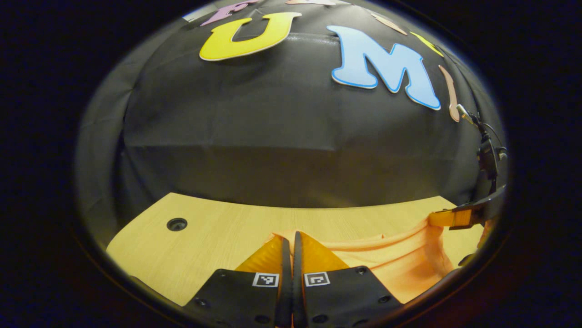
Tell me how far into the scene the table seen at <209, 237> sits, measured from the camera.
9.0 inches.

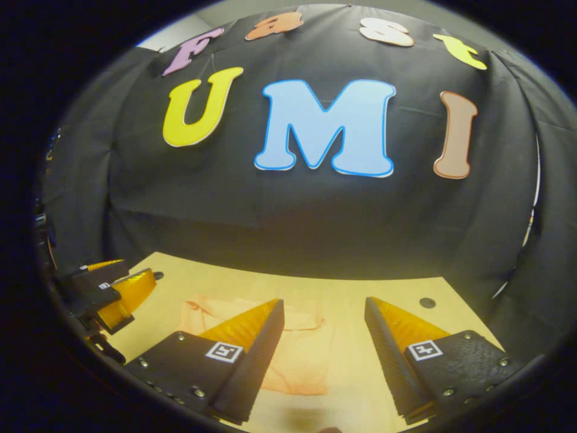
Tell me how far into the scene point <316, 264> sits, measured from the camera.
21.0 inches.

